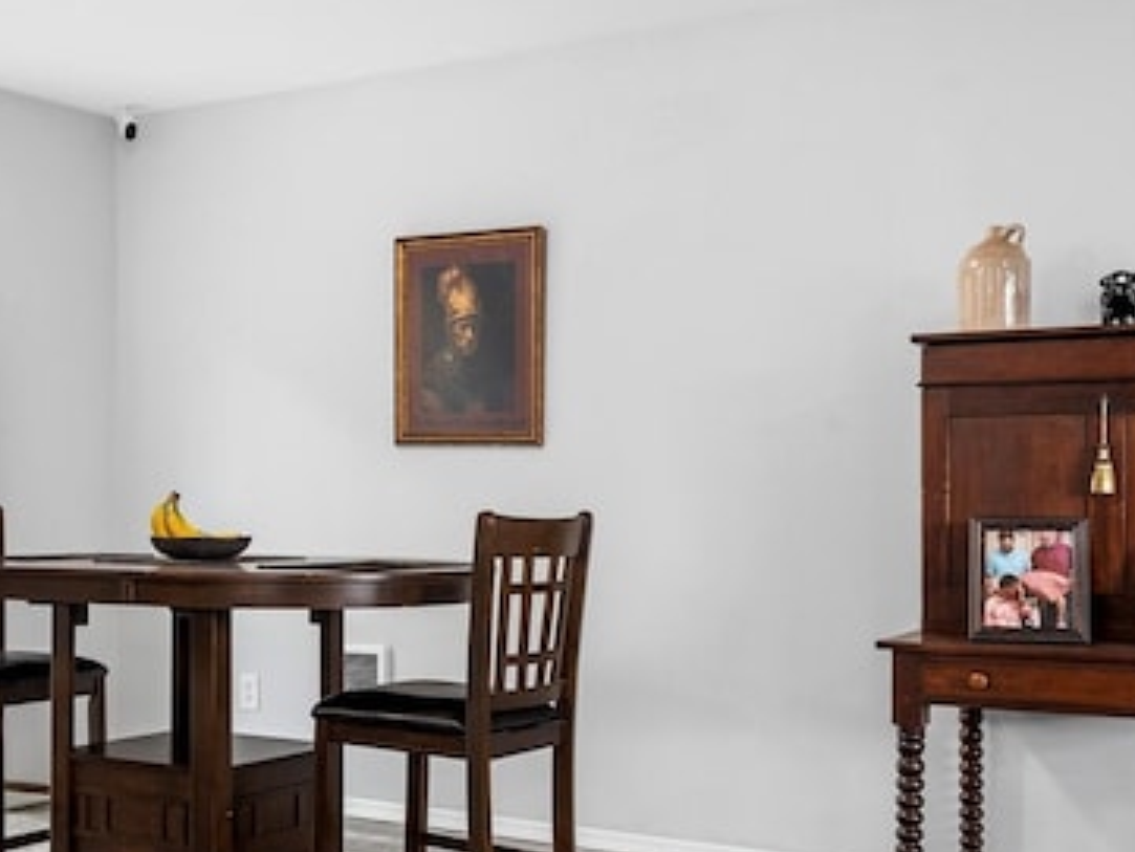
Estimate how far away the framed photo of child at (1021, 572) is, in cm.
380.7
